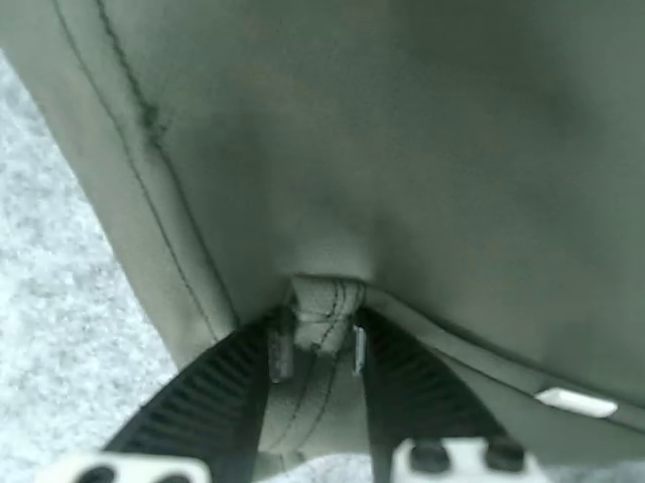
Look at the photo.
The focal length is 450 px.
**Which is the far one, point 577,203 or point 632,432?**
point 632,432

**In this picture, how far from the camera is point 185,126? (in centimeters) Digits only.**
10.8

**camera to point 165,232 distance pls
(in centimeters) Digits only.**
11.5

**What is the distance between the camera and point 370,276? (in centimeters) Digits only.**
12.7

